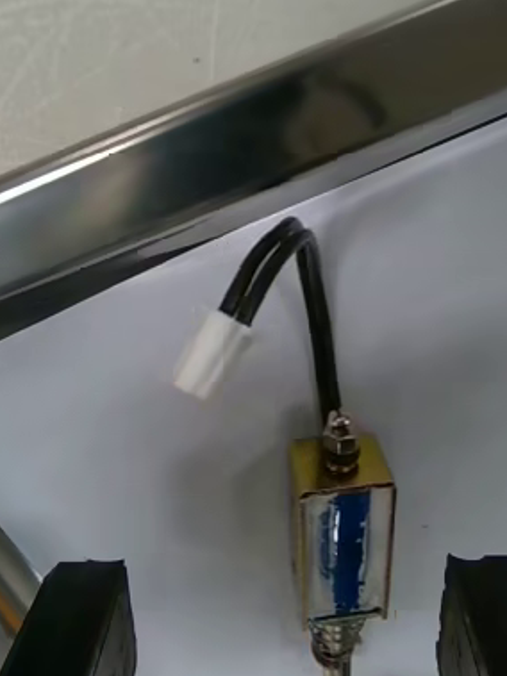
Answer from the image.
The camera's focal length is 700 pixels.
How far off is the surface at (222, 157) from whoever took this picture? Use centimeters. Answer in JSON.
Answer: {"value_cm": 7.6}
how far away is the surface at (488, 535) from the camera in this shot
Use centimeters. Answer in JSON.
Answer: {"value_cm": 13.8}
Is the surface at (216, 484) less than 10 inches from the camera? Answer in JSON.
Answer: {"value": true}
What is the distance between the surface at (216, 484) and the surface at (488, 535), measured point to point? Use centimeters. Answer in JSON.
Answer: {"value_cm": 5.4}
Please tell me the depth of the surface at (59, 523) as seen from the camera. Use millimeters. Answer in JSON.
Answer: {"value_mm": 129}
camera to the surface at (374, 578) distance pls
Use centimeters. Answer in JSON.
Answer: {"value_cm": 12.2}
